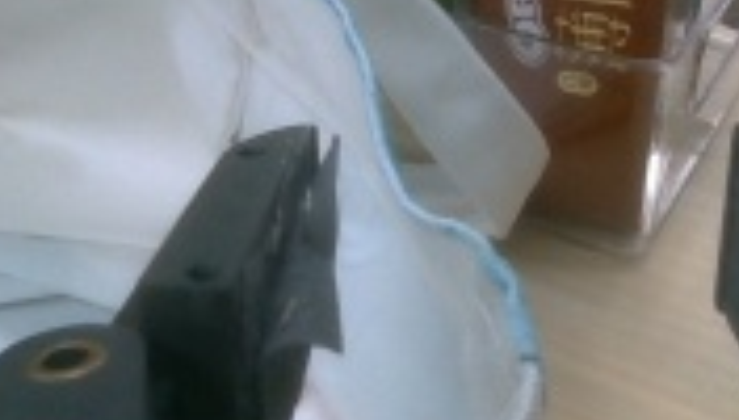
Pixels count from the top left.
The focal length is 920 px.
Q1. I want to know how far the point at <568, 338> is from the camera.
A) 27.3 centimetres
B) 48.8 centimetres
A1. A

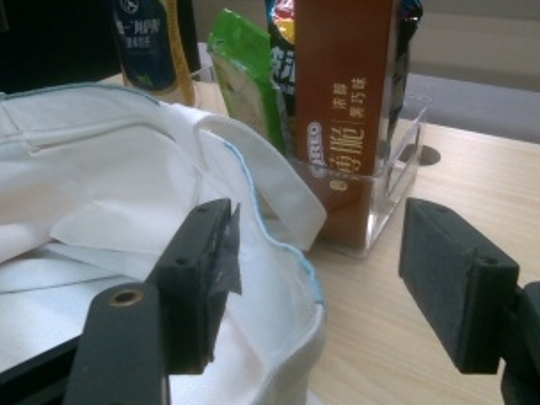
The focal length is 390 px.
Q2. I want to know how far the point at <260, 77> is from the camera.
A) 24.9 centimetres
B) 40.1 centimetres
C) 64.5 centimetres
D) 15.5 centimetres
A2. A

